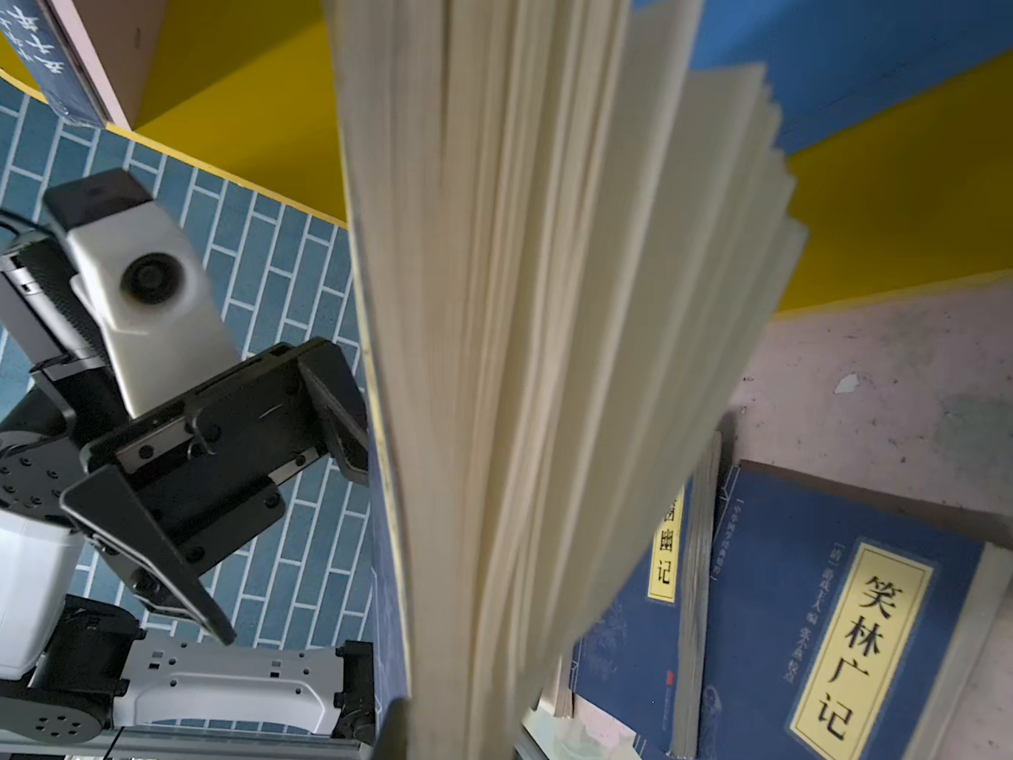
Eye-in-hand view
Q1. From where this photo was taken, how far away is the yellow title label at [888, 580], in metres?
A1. Approx. 0.220 metres.

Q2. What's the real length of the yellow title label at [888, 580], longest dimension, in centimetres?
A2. Approx. 9.1 centimetres.

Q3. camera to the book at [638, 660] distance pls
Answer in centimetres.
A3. Approx. 33.3 centimetres.

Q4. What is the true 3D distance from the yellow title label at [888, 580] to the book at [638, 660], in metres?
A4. Approx. 0.153 metres.

